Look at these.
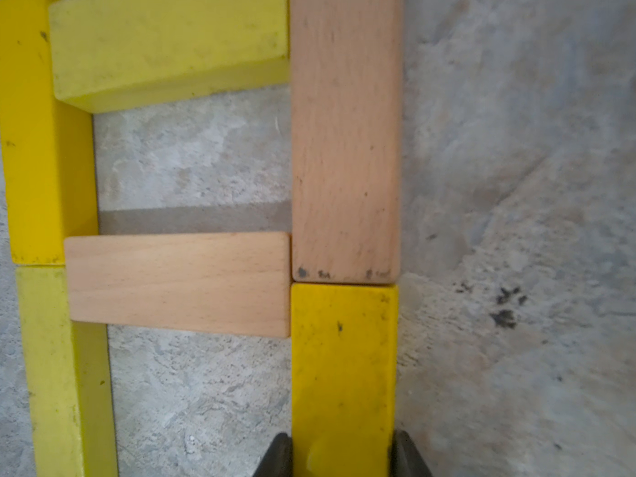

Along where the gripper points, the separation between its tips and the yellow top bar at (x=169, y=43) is 2 inches.
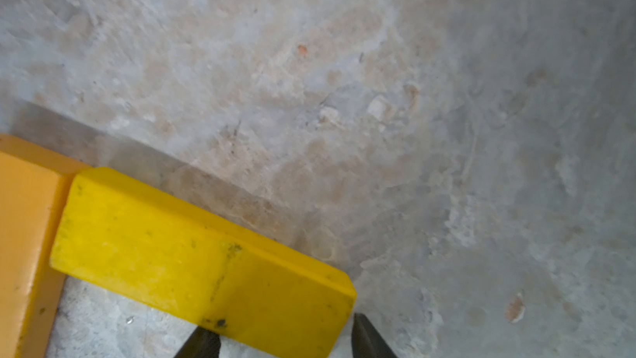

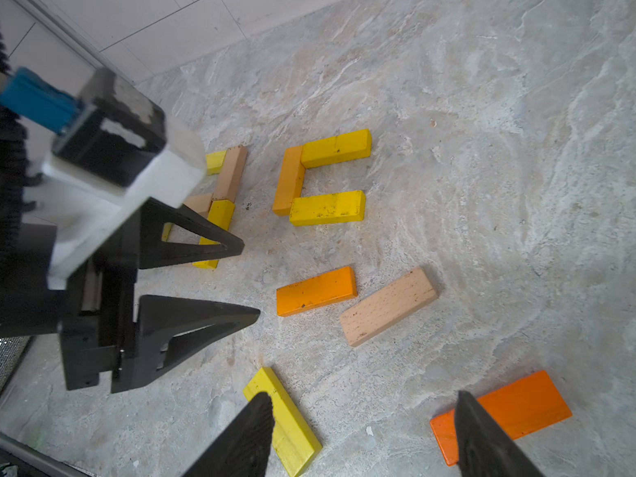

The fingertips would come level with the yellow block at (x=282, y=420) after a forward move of 4 inches.
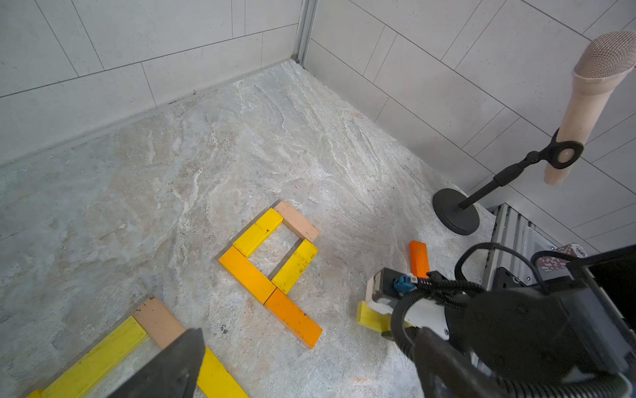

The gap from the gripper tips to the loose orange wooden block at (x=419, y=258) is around 15 inches.
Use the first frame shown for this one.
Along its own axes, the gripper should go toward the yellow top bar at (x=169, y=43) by 2 inches to the left and 4 inches up.
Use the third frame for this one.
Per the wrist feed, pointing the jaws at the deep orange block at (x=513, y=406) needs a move down.
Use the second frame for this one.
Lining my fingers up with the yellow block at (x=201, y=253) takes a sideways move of 1 inch to the left.
